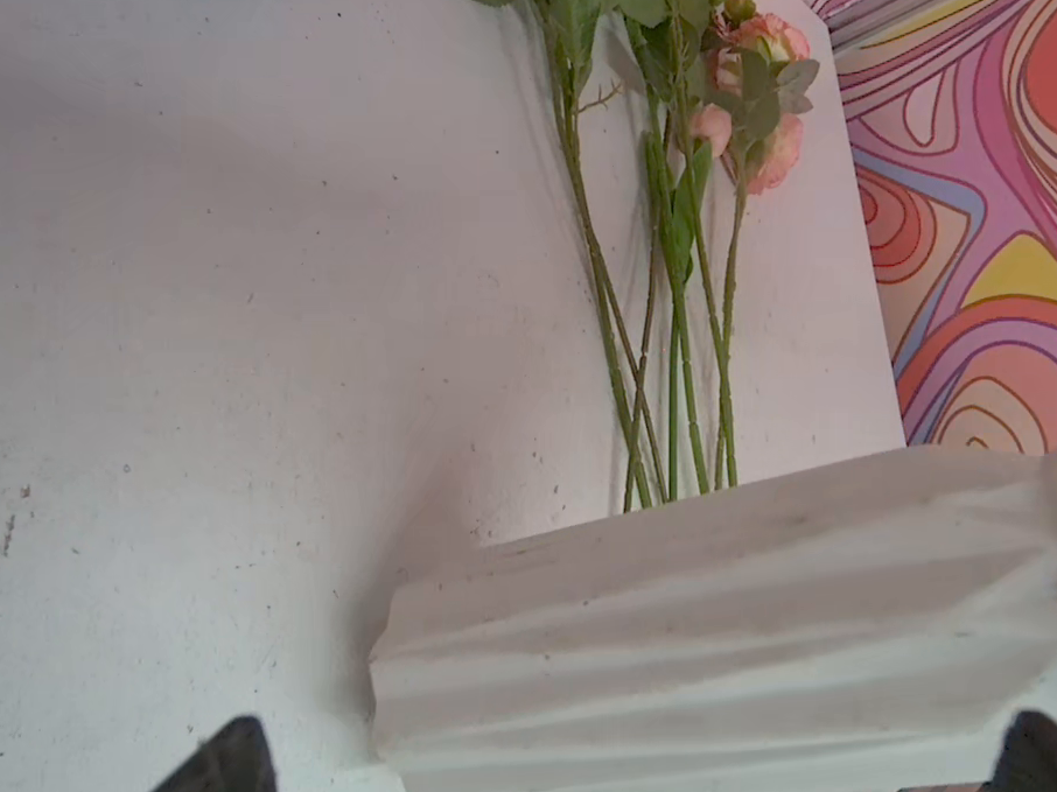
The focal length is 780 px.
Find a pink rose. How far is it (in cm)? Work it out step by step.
Location: (781, 158)
Endpoints: (760, 193), (800, 118)
Apparent span = √((800 − 760)² + (193 − 118)²) = 85 px
True span ≈ 6.0 cm
Distance from the camera = focal length × true span ÷ apparent span = 780 × 6.0 ÷ 85 = 55.1 cm
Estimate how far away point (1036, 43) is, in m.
0.805
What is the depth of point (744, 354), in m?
0.560
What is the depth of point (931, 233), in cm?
84.2
